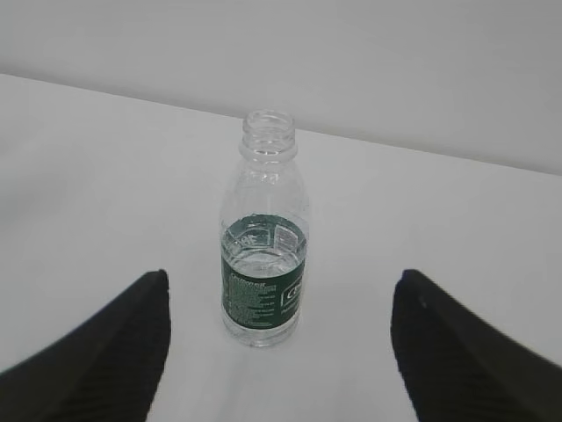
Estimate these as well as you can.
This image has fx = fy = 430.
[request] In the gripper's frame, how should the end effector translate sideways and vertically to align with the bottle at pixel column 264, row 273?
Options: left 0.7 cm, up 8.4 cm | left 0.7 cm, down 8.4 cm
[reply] left 0.7 cm, down 8.4 cm
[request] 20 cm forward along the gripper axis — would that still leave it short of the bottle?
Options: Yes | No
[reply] No
